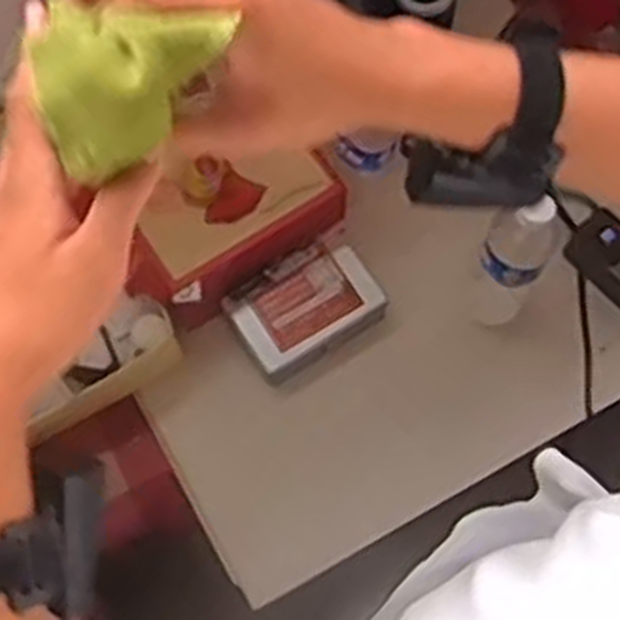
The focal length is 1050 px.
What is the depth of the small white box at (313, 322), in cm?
109.2
